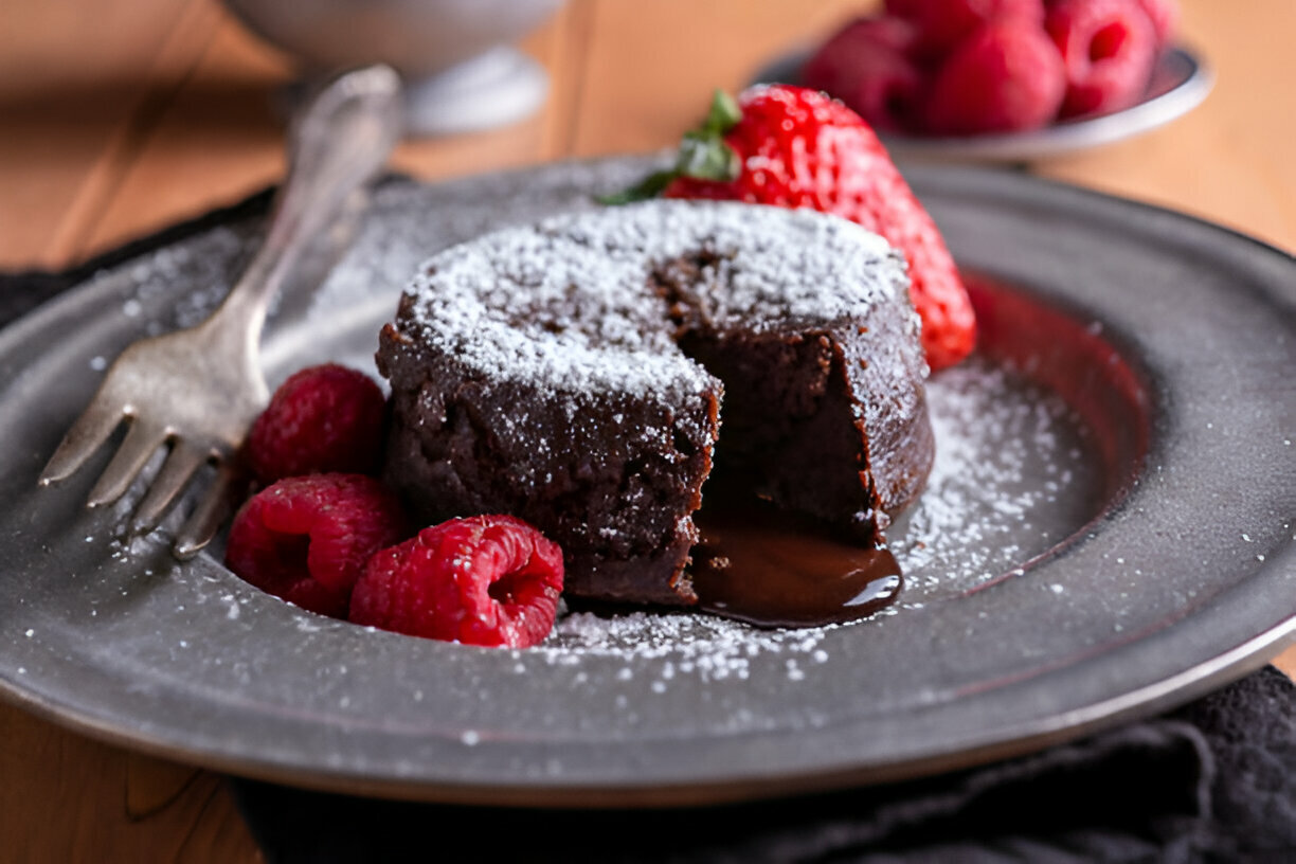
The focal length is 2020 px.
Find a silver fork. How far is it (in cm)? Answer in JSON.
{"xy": [223, 349], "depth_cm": 29.1}
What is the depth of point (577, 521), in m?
0.262
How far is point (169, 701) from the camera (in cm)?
22.0
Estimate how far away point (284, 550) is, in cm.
26.3
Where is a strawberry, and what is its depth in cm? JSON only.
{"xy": [822, 180], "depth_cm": 30.1}
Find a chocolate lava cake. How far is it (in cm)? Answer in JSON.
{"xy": [653, 380], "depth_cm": 25.7}
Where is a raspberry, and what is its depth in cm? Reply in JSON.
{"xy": [466, 583], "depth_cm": 24.0}
